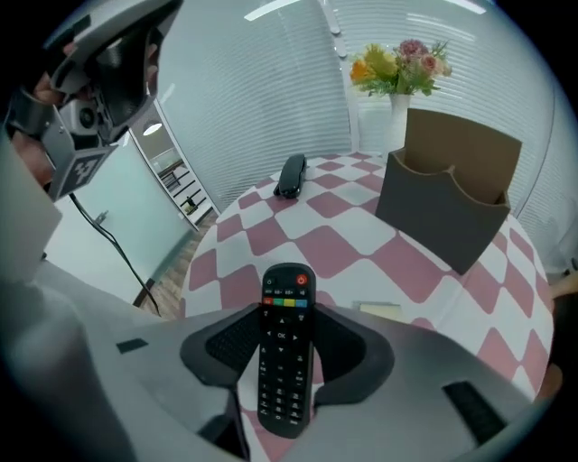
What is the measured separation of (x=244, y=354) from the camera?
77 mm

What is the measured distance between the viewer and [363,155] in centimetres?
41.9

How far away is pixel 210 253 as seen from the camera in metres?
0.255

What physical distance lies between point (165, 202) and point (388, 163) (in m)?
2.006

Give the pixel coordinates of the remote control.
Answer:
(287, 297)

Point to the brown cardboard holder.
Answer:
[449, 196]

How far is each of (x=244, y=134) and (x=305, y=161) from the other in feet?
1.484

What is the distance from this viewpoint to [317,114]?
426 mm

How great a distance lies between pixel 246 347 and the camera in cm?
7.9

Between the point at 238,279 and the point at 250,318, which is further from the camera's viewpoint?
the point at 238,279

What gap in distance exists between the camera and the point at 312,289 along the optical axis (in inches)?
4.05

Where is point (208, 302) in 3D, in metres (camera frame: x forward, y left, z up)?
(0.176, 0.121, -0.100)

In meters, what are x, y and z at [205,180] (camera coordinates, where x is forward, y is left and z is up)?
(0.909, 0.641, 0.432)

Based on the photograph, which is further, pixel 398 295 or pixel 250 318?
pixel 398 295

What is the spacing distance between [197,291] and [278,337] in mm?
176

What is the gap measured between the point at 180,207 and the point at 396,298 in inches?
80.62

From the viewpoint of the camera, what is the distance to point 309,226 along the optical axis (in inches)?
9.09

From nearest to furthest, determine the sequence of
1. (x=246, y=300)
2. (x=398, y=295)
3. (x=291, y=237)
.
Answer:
(x=398, y=295) → (x=246, y=300) → (x=291, y=237)

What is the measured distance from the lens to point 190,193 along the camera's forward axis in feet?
6.676
